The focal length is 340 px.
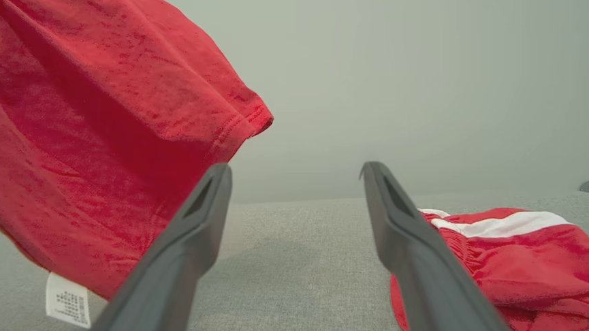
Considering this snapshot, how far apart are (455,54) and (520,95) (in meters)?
0.136

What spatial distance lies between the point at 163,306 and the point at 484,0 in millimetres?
654

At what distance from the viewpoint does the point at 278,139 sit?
2.423 feet

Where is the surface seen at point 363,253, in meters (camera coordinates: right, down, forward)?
(0.071, 0.090, 0.354)

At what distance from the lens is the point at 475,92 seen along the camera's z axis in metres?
0.605

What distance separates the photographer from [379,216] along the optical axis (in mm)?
91

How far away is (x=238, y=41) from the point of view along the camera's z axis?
0.663m

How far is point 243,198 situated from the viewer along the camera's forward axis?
2.695 ft

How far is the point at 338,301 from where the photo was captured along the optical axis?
0.298 m

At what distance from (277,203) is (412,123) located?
33.2 centimetres

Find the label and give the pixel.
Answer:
[68,300]

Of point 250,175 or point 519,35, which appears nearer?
point 519,35

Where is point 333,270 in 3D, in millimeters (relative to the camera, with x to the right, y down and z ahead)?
(39, 102, 336)

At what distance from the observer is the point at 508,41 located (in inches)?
21.92

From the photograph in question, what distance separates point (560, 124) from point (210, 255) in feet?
2.356

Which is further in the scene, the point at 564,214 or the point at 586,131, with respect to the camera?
the point at 586,131

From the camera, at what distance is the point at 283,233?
0.408 m

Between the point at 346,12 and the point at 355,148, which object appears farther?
the point at 355,148
